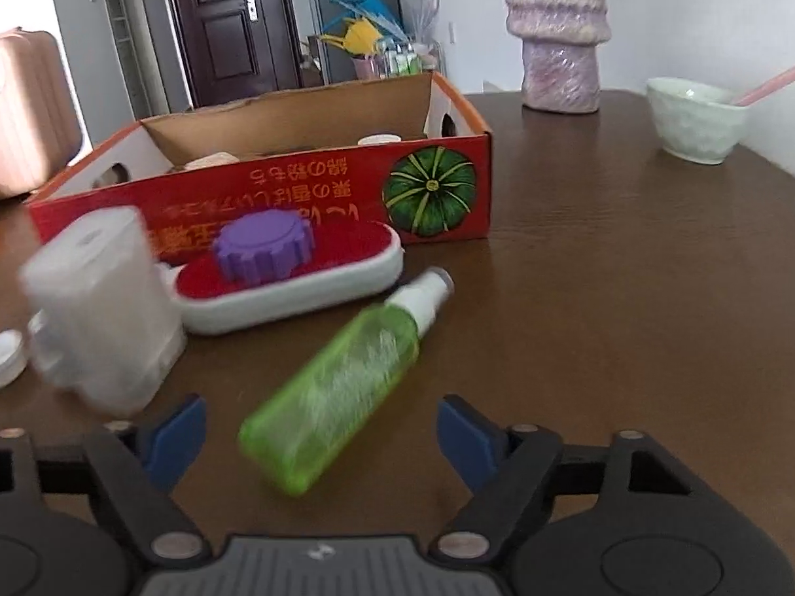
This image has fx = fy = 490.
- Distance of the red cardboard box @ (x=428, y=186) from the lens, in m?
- 0.281 m.
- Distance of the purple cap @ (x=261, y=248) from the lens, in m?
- 0.243 m.
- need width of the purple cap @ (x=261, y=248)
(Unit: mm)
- 51 mm.
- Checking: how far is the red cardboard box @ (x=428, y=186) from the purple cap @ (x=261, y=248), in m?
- 0.108 m.
